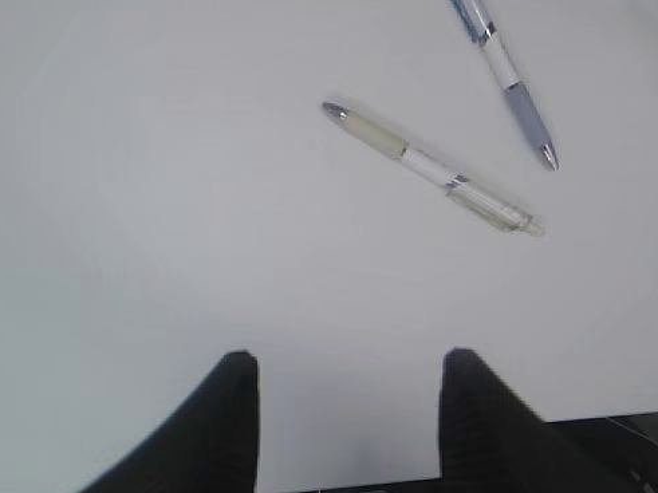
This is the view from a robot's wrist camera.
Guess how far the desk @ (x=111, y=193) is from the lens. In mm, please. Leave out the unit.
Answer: 367
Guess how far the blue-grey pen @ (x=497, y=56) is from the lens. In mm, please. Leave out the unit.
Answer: 385
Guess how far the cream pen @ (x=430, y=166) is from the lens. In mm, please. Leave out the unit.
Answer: 376
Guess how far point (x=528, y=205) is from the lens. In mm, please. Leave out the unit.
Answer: 388
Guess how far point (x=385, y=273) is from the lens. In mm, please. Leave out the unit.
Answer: 378
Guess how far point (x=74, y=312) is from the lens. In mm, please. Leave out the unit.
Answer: 362
